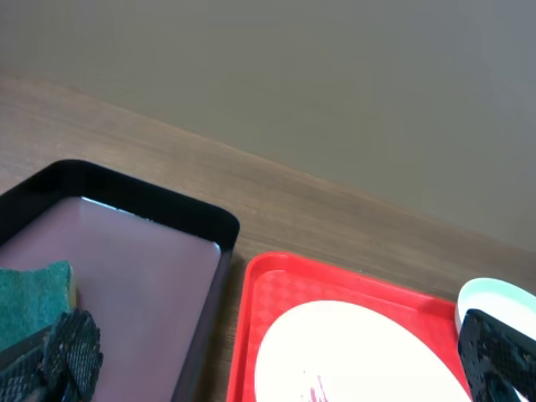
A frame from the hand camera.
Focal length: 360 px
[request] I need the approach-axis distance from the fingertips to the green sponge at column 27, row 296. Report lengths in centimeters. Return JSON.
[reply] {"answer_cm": 11.2}
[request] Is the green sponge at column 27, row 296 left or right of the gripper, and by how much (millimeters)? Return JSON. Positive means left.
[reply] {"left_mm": 165}
